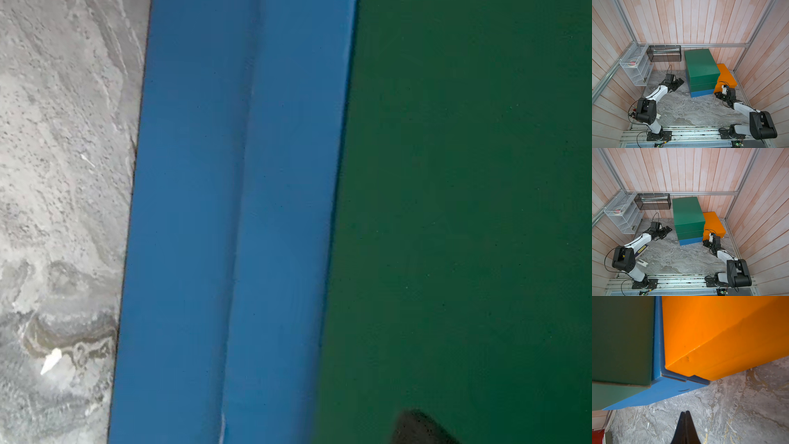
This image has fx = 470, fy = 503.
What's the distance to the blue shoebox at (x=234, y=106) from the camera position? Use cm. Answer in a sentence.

The blue shoebox at (x=234, y=106) lies at roughly 19.9cm from the camera.

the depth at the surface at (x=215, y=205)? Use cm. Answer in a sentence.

Looking through the camera, the surface at (x=215, y=205) is about 20.3cm away.

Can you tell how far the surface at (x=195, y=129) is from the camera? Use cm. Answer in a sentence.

Looking through the camera, the surface at (x=195, y=129) is about 21.1cm away.

